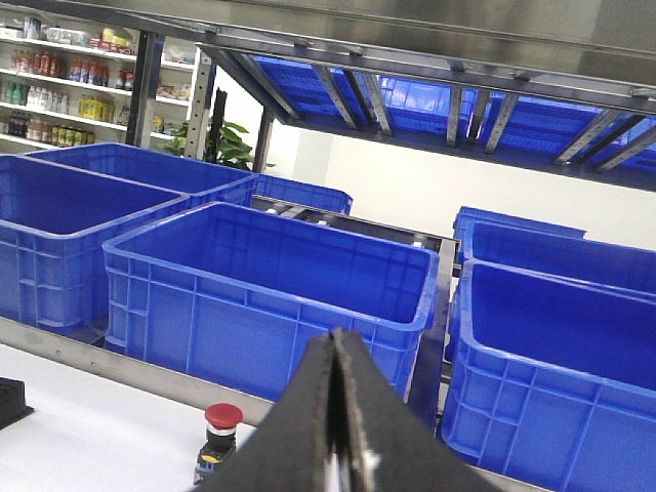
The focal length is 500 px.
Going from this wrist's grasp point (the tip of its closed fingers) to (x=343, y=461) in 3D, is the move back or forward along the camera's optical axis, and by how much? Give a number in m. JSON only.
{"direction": "back", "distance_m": 0.020}

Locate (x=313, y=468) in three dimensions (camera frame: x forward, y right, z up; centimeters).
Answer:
(6.6, -0.2, -3.0)

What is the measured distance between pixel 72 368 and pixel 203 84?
4.481ft

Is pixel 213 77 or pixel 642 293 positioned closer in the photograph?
pixel 642 293

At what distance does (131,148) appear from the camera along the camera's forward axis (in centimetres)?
135.1

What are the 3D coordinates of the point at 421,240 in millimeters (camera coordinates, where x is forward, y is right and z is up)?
(1539, 296, -18)

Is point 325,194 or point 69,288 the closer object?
point 69,288

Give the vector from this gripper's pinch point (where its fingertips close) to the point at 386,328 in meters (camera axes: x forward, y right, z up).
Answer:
(0.454, 0.067, -0.074)

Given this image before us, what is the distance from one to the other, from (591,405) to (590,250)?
0.64m

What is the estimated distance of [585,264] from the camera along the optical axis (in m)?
1.08

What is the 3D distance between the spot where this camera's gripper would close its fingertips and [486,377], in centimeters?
48.9

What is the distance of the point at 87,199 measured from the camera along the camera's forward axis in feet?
3.36

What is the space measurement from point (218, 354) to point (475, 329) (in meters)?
0.44

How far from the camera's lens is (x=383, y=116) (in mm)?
2165

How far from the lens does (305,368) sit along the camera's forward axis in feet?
0.31

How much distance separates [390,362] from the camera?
586 millimetres

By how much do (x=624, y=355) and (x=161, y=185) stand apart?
3.600 feet

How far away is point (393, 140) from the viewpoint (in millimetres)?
2465

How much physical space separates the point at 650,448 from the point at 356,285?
48.7 centimetres

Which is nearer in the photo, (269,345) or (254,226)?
(269,345)

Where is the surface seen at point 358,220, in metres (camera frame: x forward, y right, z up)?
(1.587, 0.105, 0.042)

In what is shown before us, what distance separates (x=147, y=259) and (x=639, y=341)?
2.443 ft

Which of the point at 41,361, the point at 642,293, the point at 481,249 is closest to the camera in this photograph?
the point at 41,361

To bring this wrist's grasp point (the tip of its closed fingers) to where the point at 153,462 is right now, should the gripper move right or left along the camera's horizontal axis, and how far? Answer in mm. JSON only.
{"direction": "left", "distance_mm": 184}

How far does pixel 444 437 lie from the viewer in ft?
2.00

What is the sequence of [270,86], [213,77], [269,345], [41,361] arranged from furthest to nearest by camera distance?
[270,86]
[213,77]
[41,361]
[269,345]

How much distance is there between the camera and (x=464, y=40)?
2.319ft
